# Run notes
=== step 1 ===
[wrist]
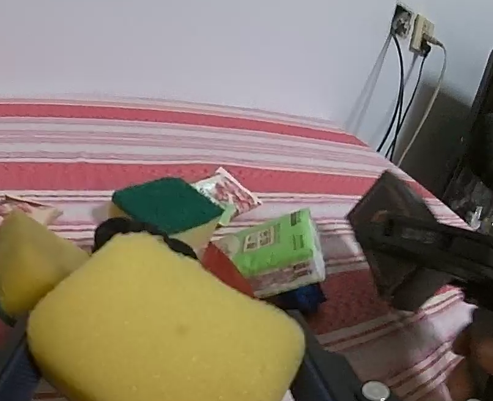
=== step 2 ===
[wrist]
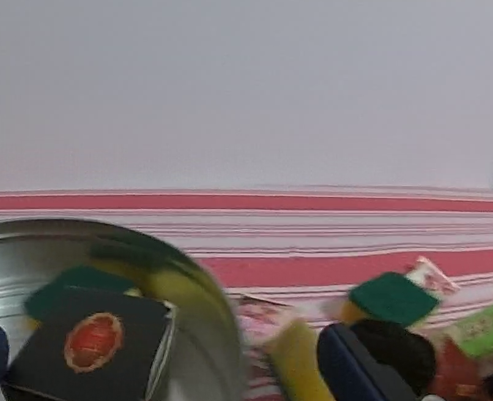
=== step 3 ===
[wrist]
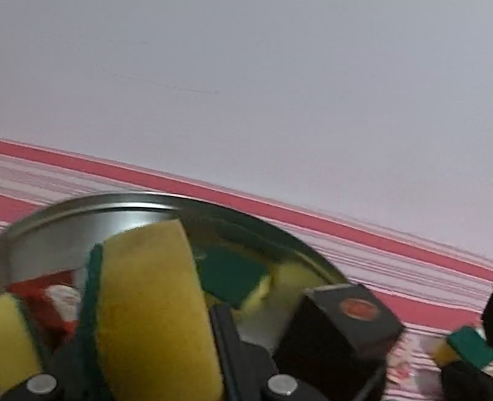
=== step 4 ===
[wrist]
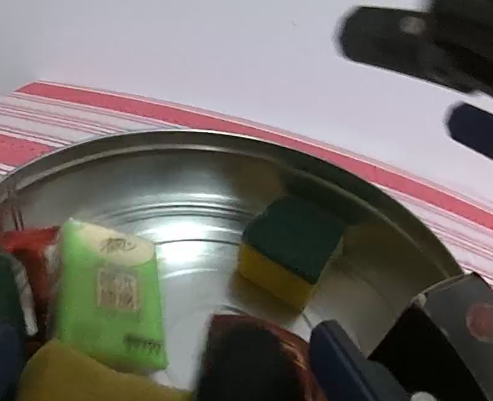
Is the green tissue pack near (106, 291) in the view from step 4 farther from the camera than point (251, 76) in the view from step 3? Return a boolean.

false

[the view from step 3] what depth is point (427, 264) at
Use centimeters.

58.2 cm

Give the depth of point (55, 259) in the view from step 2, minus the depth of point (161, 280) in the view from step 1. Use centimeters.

16.3 cm

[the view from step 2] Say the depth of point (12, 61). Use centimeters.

44.3 cm

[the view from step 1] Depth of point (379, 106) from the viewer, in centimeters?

89.3 cm

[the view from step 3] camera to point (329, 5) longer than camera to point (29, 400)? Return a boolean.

true

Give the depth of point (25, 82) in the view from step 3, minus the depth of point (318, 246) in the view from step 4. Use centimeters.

29.9 cm

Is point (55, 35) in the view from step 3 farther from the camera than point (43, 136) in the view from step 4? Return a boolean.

true

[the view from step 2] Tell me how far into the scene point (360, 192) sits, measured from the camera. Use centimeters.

60.0 cm

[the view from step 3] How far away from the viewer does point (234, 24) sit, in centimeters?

51.3 cm

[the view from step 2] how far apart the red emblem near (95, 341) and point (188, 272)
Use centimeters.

12.3 cm

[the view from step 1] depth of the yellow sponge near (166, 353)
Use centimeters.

8.5 cm

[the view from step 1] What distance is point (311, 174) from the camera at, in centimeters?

50.1 cm

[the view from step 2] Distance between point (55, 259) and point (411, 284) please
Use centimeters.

29.5 cm

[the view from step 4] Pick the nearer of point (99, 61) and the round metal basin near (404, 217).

the round metal basin near (404, 217)

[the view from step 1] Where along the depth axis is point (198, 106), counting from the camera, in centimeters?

61.5 cm

